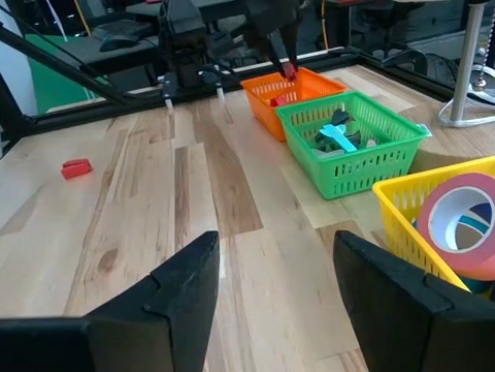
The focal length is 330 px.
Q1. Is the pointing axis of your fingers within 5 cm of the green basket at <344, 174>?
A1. Nope

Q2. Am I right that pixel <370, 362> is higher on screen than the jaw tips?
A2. Nope

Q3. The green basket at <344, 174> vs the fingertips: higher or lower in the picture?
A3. Higher

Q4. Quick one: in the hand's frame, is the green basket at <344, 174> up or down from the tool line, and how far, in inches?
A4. Down 1.8 in

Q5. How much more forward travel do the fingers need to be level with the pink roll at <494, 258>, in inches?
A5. Roughly 2.2 in

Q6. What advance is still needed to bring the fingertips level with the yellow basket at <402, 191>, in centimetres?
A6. Roughly 14.9 cm

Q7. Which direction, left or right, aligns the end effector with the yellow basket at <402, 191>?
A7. Right

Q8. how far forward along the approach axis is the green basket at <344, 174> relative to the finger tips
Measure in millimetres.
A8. Roughly 210 mm

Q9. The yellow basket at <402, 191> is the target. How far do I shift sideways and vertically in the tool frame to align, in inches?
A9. Right 4.3 in / down 1.6 in

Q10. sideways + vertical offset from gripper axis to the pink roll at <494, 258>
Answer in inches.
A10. Right 4.7 in / down 1.7 in

